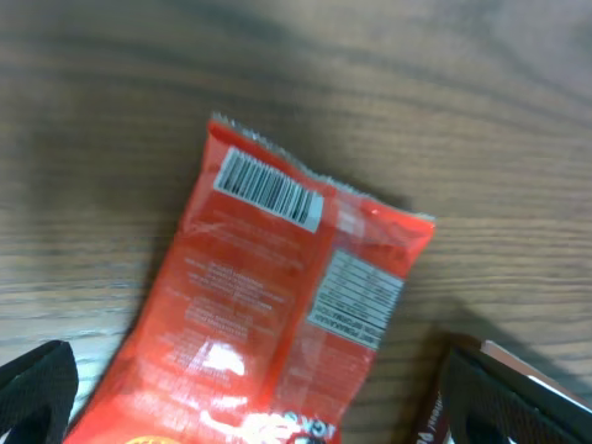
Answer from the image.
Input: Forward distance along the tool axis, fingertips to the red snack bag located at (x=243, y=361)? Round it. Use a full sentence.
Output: Measured along the approach axis, the fingertips are short of the red snack bag located at (x=243, y=361) by 4 centimeters.
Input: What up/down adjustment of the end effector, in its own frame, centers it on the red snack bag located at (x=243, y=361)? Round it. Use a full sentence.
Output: The TCP, moving up or down in the gripper frame to center on the red snack bag located at (x=243, y=361), needs to go 4 centimeters down.
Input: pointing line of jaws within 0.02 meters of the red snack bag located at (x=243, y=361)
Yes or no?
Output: No
